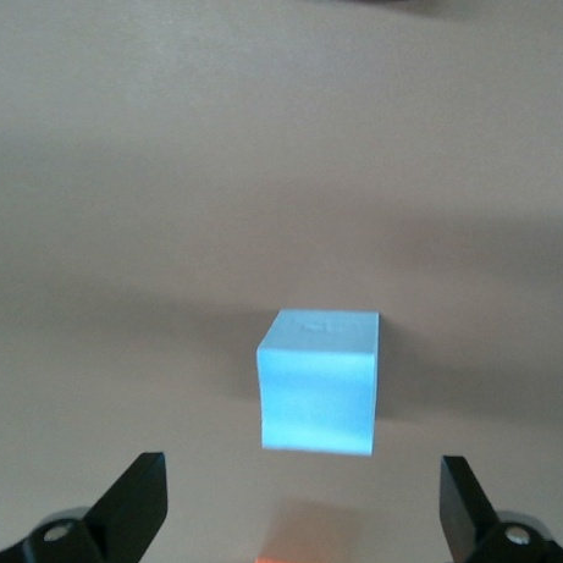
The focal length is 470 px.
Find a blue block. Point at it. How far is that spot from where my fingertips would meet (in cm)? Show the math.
Where the fingertips would meet: pixel (307, 467), depth ≈ 16.4 cm
Blue block: pixel (320, 382), depth ≈ 24.5 cm
Forward = object depth − fingertip depth = 24.5 − 16.4 = 8.1 cm
Right of the fingertips ≈ 0.1 cm
Down from the fingertips ≈ -1.4 cm
Distance = √(forward² + right² + down²) = √(8.1² + 0.1² + (-1.4)²) = 8.2 cm
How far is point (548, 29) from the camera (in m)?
0.23
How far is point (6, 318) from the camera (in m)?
0.32
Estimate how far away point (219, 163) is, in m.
0.27
